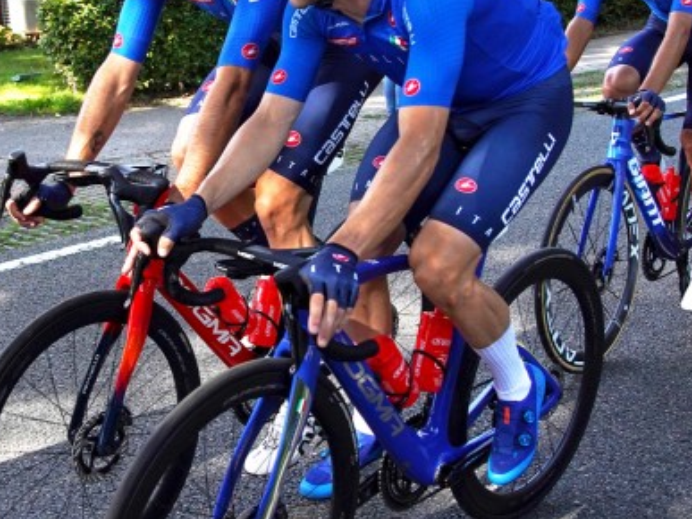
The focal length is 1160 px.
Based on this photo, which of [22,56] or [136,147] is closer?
[136,147]

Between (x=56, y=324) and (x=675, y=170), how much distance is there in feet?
12.0

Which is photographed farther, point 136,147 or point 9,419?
point 136,147

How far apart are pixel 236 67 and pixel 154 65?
10565 mm

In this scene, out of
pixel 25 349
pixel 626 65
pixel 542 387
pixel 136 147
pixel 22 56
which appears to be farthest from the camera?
pixel 22 56

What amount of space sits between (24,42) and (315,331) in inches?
815

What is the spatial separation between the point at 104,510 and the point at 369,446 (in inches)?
32.6

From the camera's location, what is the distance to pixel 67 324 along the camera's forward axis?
303 cm

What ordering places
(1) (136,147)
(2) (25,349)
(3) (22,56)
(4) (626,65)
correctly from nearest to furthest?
(2) (25,349), (4) (626,65), (1) (136,147), (3) (22,56)

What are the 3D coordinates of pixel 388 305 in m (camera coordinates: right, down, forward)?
(0.14, 0.15, 3.91)

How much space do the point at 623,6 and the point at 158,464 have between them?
72.3ft

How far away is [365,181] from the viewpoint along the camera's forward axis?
3648 millimetres

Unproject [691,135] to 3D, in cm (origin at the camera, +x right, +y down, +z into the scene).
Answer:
(165, -60, 570)

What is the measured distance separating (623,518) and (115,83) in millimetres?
2147

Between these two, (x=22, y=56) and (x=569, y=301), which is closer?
(x=569, y=301)

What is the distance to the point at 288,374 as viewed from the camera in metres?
2.77

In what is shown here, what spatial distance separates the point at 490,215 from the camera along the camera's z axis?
3.34 meters

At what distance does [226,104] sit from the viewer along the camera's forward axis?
3.76m

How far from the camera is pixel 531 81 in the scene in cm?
359

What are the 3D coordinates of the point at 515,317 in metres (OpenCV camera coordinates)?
(0.53, 0.18, 3.68)

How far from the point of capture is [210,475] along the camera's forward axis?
2.95 meters

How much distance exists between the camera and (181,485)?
9.80 ft

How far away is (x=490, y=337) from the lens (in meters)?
3.39
